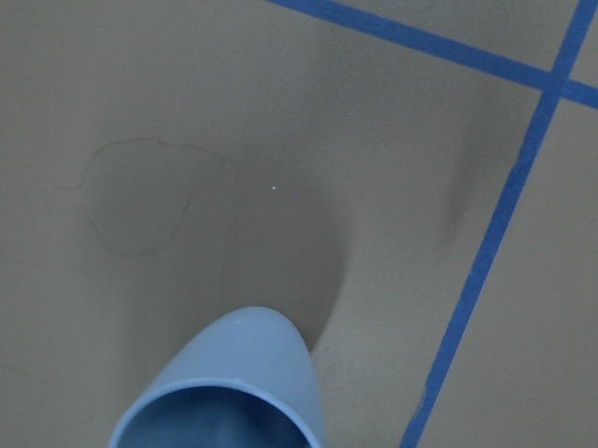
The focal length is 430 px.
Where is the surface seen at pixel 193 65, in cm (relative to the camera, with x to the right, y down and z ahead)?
(-5.7, -8.6, 23.5)

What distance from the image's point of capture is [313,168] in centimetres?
24.2

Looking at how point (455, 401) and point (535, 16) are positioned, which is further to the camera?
point (455, 401)

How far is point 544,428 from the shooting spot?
0.859ft

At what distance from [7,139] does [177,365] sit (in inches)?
6.97

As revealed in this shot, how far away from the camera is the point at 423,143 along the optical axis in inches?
9.33

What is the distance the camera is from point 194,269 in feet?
0.832

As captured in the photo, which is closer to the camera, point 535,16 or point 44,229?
point 535,16

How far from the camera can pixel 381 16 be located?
8.95 inches

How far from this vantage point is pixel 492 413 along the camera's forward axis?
26.1cm

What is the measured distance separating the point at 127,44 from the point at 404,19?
0.149 m

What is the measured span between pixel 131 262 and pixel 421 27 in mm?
209

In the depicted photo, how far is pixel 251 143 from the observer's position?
9.47 inches

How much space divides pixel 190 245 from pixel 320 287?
0.080 meters

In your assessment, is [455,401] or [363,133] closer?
[363,133]

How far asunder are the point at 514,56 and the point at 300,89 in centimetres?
11.5

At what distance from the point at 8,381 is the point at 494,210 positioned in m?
0.313

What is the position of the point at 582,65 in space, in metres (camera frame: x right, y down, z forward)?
(0.150, -0.083, 0.227)

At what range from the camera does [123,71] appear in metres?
0.237

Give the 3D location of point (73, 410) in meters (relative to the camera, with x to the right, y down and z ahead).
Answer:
(-0.143, 0.119, 0.271)

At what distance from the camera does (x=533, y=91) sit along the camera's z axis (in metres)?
0.230
